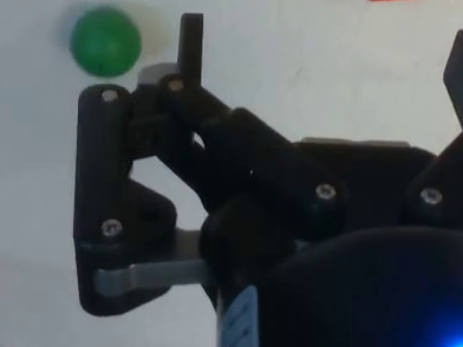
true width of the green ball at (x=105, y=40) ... 4.2 centimetres.
